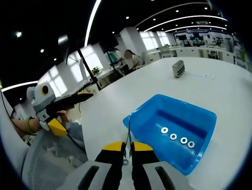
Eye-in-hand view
what is distance of the blue container near <152, 117> to the camera
Answer in a sentence.

In camera coordinates, the blue container near <152, 117> has a depth of 8.6in.

what is distance of point <66, 67> to the camera
Answer in a sentence.

In camera coordinates, point <66, 67> has a depth of 117.2in.

what is distance of point <85, 142> to the camera
Answer in a sentence.

In camera coordinates, point <85, 142> has a depth of 9.2in.

what is distance of point <155, 92> to the camera
Answer in a sentence.

In camera coordinates, point <155, 92> has a depth of 12.9in.

what is distance of point <68, 51> to the camera
Answer in a sentence.

In camera coordinates, point <68, 51> has a depth of 19.8in.

what is distance of point <125, 95> to the camera
Answer in a sentence.

In camera coordinates, point <125, 95> has a depth of 16.4in.

Tell me if point <150, 34> is farther away than point <113, 124>. Write 1 for yes and 0 for no.

1

